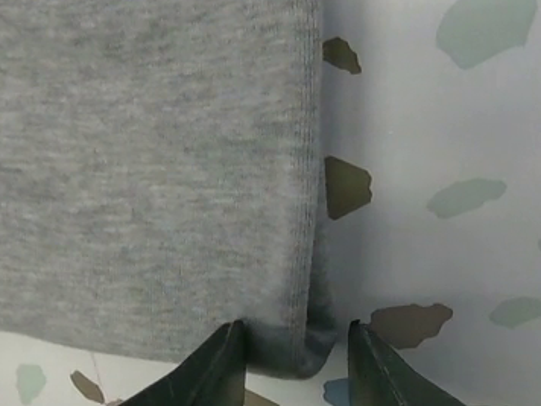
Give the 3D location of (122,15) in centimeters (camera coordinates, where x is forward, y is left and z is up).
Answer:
(13.8, 3.2, 4.1)

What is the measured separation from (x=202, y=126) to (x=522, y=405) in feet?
0.328

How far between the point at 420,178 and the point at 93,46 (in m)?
0.080

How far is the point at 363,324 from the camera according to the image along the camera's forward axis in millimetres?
140

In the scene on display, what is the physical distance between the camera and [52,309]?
6.62 inches

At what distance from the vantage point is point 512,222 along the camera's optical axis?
12.6cm

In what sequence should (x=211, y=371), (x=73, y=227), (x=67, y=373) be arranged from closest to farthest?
1. (x=211, y=371)
2. (x=73, y=227)
3. (x=67, y=373)

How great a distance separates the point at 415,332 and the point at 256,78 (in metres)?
0.070

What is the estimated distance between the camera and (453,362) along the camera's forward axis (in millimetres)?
140

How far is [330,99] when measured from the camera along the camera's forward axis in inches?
5.33

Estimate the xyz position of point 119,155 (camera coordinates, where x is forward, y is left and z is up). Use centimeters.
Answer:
(15.1, 3.7, 1.1)

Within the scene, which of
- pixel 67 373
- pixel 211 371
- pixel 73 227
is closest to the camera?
pixel 211 371

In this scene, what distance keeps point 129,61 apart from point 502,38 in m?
0.081

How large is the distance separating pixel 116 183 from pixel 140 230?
13 mm

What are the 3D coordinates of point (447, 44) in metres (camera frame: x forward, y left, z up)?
(0.123, -0.036, 0.032)

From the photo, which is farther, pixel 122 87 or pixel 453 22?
pixel 122 87

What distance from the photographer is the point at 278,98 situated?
0.432ft

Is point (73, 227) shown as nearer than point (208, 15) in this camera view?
No

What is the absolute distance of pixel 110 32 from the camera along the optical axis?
14.0 cm

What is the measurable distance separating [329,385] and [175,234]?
5.7 cm

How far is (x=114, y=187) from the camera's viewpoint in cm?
15.4

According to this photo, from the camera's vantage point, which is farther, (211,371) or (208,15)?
(208,15)

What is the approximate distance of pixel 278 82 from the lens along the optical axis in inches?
5.15
